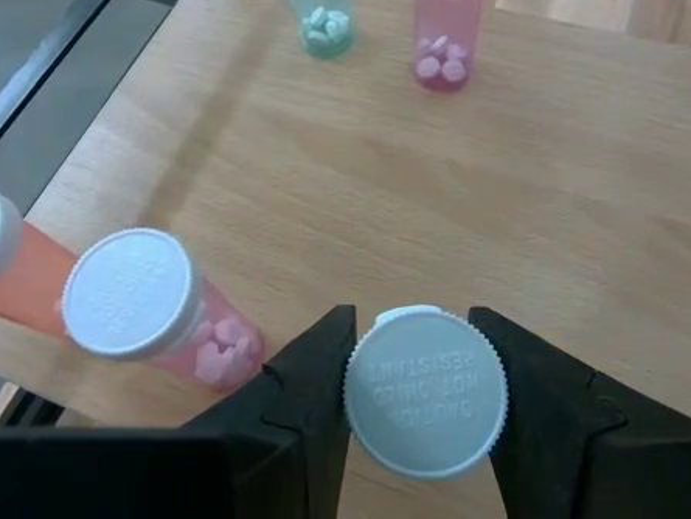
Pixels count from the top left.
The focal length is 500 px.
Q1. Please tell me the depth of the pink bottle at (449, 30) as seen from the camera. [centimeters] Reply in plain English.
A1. Relative to the camera, the pink bottle at (449, 30) sits at a depth of 16.7 centimeters.

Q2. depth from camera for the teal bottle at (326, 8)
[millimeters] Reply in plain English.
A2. Relative to the camera, the teal bottle at (326, 8) sits at a depth of 187 millimeters.

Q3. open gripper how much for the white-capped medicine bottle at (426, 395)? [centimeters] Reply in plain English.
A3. The width across the white-capped medicine bottle at (426, 395) works out to 2.6 centimeters.

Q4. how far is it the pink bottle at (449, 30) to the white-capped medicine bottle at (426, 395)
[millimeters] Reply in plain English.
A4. Going straight from the pink bottle at (449, 30) to the white-capped medicine bottle at (426, 395) covers 130 millimeters.

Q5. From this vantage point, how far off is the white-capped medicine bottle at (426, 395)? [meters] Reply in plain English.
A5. In this image, the depth of the white-capped medicine bottle at (426, 395) is roughly 0.080 meters.

